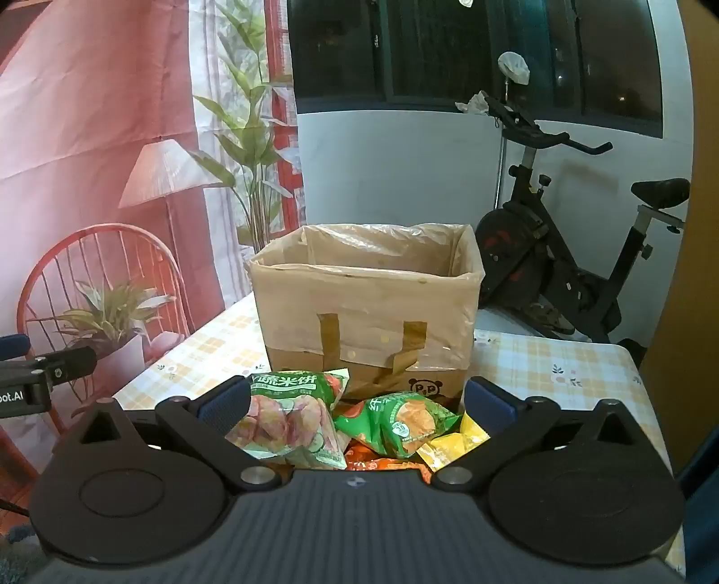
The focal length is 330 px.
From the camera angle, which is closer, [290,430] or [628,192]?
[290,430]

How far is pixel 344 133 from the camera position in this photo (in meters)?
1.255

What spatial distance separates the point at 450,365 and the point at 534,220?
43.26 inches

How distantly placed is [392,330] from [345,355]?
0.253ft

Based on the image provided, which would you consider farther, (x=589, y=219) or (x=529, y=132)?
(x=589, y=219)

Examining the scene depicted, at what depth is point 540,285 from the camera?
133.0 cm

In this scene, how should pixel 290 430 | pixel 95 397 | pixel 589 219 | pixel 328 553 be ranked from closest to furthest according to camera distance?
pixel 328 553 → pixel 290 430 → pixel 95 397 → pixel 589 219

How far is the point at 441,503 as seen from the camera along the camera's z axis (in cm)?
4.8

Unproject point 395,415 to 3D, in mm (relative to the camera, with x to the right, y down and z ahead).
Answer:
(43, 129, 346)

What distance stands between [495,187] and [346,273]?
157.8 cm

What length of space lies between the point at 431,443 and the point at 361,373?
0.494ft

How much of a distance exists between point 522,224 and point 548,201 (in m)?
0.325

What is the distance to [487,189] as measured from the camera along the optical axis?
163.3cm

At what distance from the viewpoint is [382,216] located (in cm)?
146.9

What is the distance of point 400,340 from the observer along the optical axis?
41.4 centimetres

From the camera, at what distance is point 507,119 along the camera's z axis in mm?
1117

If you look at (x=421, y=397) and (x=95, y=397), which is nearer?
(x=421, y=397)

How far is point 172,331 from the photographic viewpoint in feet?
2.236

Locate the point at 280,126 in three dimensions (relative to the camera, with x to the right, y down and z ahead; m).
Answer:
(-0.218, -0.491, 0.861)

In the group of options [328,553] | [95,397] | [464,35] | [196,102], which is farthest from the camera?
[464,35]

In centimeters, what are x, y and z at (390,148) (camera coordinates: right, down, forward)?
(15.3, -65.1, 136.2)

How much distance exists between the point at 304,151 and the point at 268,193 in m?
0.430

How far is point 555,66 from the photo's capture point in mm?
1218
